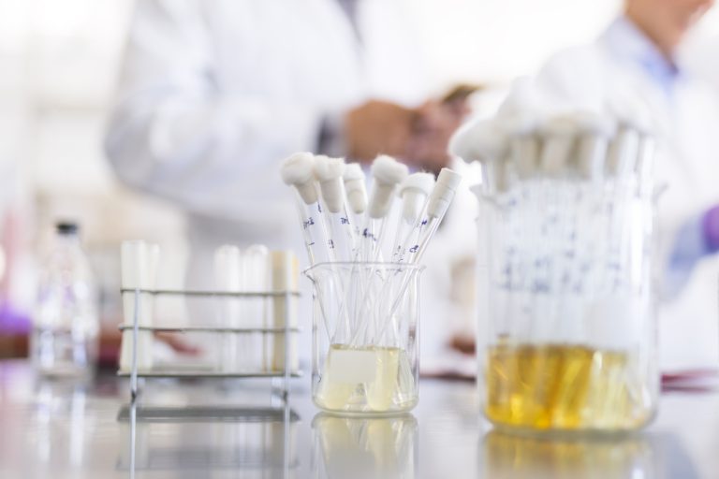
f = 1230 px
Hey, how wide's the glass beaker at (567,306)? Use a full sentence.

The span of the glass beaker at (567,306) from edge to edge is 10.1 cm.

Along the viewing direction, how far away is the test tube rack at (211,329)? Use a full sentence.

The photo places the test tube rack at (211,329) at a depth of 86.2 cm.

Going by actual dimensions, which is the bigger object here, the glass beaker at (567,306) or the test tube rack at (211,329)? Use a full sentence.

Comparing the real dimensions of the glass beaker at (567,306) and the test tube rack at (211,329), the bigger is the glass beaker.

